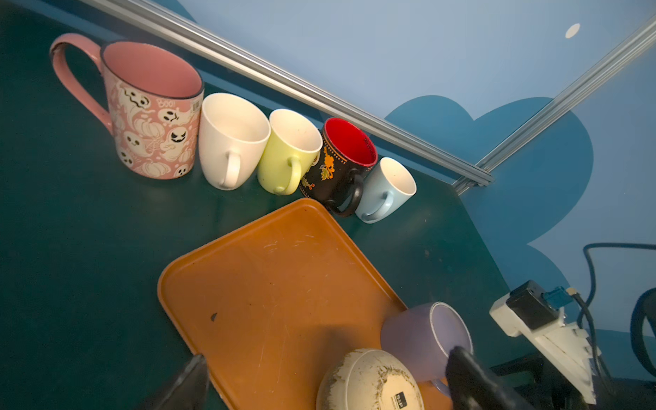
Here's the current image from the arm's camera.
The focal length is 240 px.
**Camera distance of the surface at (114, 5)?
(A) 0.645 metres
(B) 0.344 metres**
(B) 0.344 metres

**Compute the depth of the surface at (549, 85) in camera coordinates.
(A) 0.623 metres
(B) 1.041 metres**
(A) 0.623 metres

**What is the depth value of the surface at (473, 177)?
(A) 1.127 metres
(B) 0.762 metres
(C) 1.668 metres**
(B) 0.762 metres

